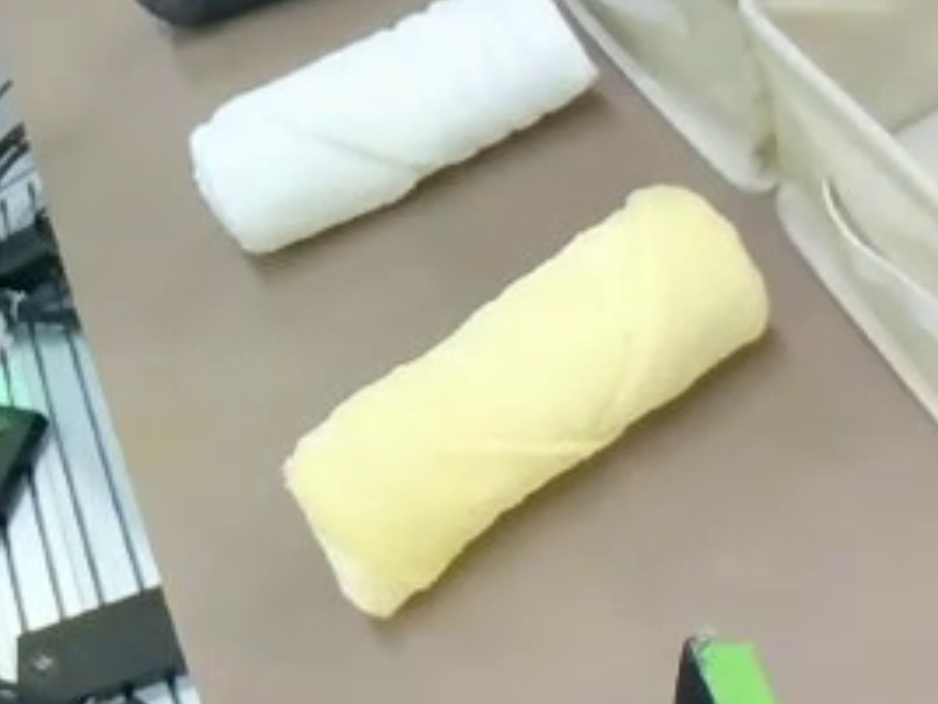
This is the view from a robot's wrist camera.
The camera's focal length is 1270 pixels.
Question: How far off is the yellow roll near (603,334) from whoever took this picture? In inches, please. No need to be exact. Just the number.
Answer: 20

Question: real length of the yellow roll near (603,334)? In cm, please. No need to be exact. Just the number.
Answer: 22

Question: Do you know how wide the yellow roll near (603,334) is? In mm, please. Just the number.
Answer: 77

